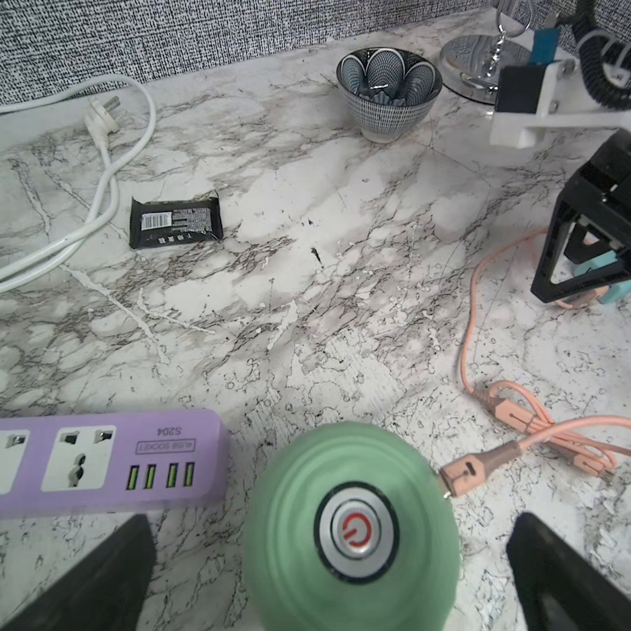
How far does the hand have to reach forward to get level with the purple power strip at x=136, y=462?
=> Around 85 millimetres
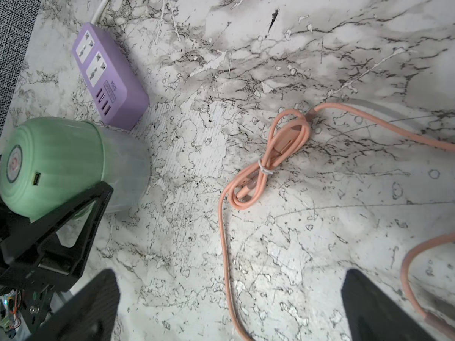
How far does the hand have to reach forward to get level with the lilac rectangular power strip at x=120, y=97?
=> Around 215 millimetres
